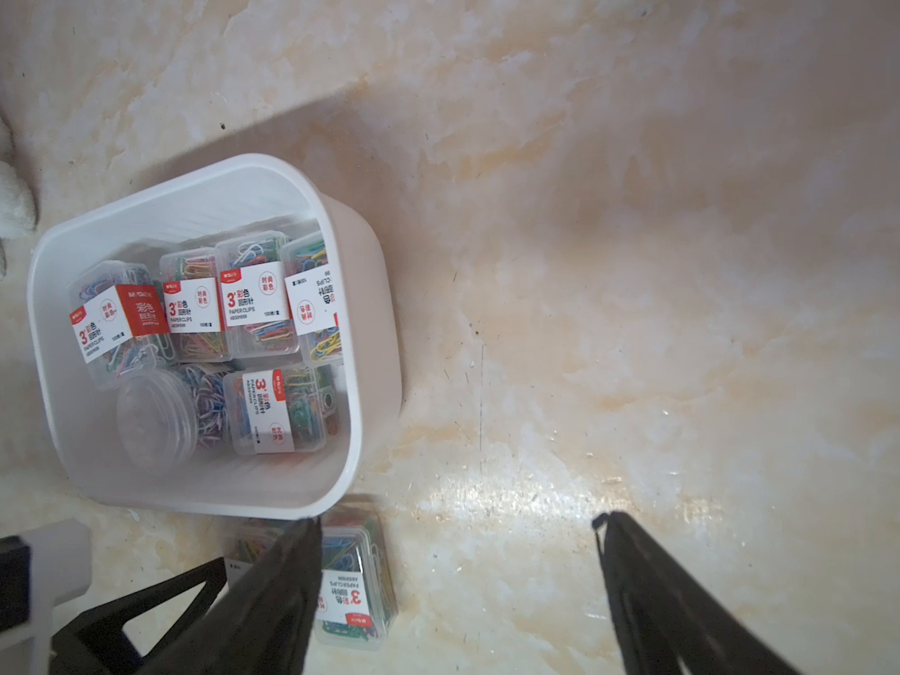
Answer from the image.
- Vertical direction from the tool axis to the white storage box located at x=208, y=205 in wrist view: up
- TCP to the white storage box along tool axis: 15.2 cm
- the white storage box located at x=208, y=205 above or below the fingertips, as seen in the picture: above
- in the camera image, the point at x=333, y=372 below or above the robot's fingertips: above
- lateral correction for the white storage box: left
